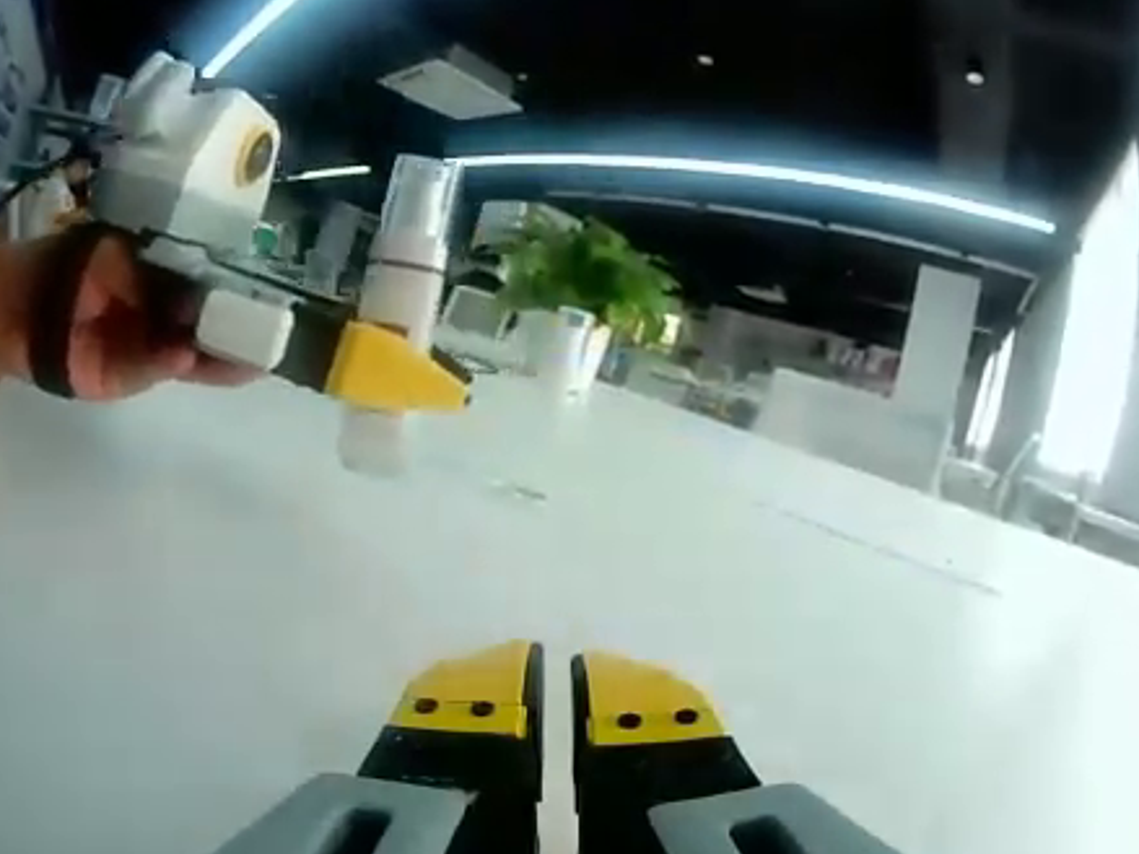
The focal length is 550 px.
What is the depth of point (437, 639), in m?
0.169
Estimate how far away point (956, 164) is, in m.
2.696
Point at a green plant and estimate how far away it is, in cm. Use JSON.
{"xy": [585, 266], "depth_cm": 91.0}
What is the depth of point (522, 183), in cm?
501.3
